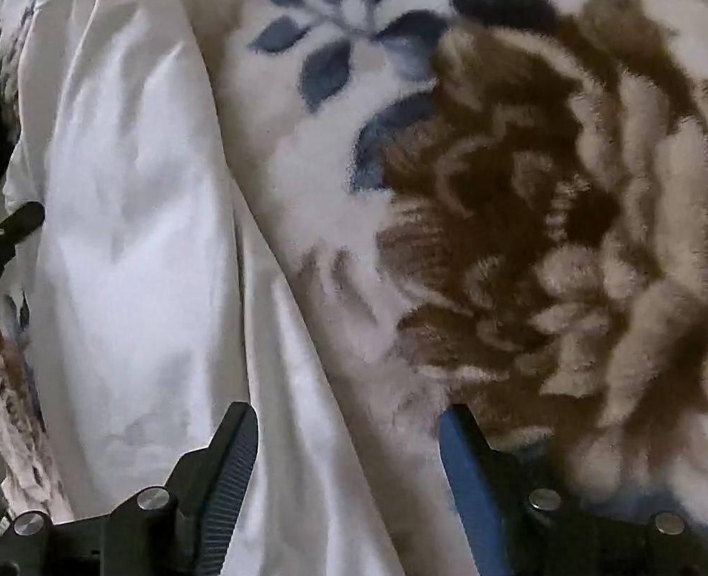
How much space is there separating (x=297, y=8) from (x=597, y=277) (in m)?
0.152

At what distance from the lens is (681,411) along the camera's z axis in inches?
4.31

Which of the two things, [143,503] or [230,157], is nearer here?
[143,503]

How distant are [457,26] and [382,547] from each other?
7.54 inches

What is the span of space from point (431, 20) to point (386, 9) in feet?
0.061

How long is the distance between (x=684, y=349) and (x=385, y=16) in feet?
0.502

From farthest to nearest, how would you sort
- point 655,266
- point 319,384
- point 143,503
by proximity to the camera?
point 319,384
point 655,266
point 143,503

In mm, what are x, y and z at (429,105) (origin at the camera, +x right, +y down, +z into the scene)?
(25, -61, 140)

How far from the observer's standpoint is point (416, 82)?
141mm

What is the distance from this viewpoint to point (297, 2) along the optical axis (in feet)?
0.517

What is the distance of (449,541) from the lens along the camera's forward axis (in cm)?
14.5

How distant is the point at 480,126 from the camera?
0.134m

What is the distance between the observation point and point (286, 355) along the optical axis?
0.527 ft

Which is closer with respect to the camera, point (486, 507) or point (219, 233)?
point (486, 507)

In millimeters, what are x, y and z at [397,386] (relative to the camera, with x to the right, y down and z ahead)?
(15, 34, 150)

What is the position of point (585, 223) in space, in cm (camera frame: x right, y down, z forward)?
(7.0, -2.0, 12.3)

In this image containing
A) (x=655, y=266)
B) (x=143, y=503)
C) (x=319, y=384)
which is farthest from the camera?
(x=319, y=384)

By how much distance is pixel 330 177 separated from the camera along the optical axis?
156 mm

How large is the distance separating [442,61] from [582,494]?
153 millimetres

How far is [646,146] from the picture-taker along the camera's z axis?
11.2 cm

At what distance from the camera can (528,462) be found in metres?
0.132

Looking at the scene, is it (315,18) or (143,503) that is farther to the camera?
(315,18)

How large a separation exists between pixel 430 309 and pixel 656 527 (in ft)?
0.318
